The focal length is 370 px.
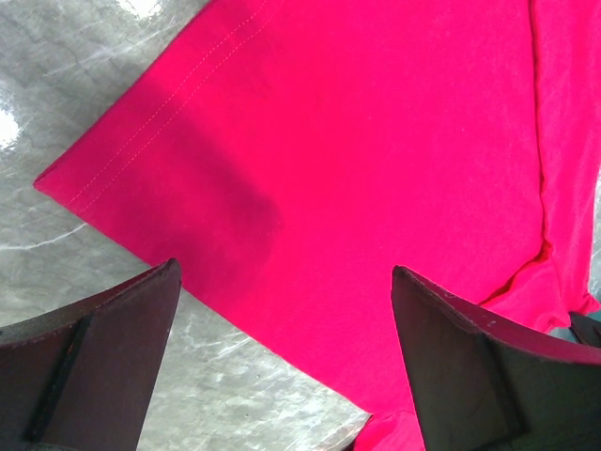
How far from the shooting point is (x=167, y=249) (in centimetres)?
20.6

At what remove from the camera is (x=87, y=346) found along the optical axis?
85 millimetres

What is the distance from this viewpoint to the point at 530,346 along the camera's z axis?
0.232ft

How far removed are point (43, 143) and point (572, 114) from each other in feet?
1.33

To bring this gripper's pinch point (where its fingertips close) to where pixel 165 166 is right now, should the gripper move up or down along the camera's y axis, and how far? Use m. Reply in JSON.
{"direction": "up", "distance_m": 0.049}

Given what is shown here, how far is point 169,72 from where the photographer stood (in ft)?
0.55

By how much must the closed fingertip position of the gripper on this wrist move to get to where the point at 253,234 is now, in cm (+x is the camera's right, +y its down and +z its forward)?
(-2.3, -1.4, 8.0)

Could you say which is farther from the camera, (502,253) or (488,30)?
(502,253)

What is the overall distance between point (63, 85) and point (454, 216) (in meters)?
0.29

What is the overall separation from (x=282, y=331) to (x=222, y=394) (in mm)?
68

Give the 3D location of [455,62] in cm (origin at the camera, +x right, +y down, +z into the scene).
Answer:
(10.5, -11.1, 24.4)

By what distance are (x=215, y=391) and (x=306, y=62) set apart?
0.24 metres

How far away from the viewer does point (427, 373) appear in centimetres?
10.7

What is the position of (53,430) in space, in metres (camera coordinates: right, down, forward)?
(-0.051, 0.042, 0.075)

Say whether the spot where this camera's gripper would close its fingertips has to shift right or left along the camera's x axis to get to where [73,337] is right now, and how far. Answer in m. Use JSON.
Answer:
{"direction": "left", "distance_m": 0.044}

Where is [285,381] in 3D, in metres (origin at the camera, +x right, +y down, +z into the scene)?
(-0.012, 0.132, 0.313)

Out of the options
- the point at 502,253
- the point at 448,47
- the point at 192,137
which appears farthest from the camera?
the point at 502,253

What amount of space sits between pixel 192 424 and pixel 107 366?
223 mm

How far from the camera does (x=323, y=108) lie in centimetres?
21.3

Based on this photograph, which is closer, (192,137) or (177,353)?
(192,137)

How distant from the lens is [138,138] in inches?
6.84

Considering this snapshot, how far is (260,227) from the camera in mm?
229

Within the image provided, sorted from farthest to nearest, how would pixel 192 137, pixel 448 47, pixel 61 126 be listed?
pixel 448 47, pixel 192 137, pixel 61 126

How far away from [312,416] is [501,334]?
0.33 meters

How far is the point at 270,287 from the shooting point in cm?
25.6

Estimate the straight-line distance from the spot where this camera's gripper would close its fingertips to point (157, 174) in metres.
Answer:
0.09

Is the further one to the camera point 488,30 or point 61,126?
point 488,30
